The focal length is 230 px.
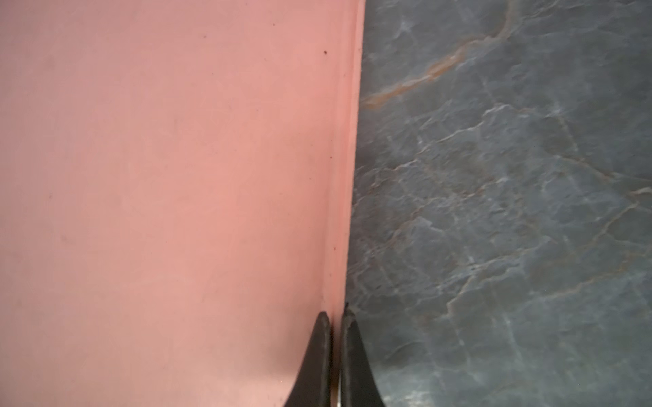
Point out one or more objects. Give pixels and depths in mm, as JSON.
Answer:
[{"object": "pink tray", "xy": [159, 176], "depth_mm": 105}]

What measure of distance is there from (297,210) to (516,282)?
0.101 meters

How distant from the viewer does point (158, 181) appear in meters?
0.105

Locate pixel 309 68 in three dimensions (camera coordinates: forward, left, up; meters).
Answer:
(0.105, 0.012, 0.055)

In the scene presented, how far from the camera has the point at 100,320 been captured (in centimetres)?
10.2

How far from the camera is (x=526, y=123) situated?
0.348 feet

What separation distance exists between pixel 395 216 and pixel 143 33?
0.479 feet

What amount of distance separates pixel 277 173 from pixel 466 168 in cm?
8.6

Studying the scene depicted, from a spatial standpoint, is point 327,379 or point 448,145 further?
point 448,145

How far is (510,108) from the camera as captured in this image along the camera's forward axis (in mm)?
107

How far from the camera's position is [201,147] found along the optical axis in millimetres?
105

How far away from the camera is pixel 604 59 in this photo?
107 millimetres

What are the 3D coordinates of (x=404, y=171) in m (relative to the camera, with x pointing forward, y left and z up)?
(0.107, -0.032, 0.010)

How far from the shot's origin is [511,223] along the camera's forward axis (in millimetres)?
103

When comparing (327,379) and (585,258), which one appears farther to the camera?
(585,258)

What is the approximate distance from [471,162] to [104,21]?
18.8 cm

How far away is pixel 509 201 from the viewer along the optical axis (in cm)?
10.4
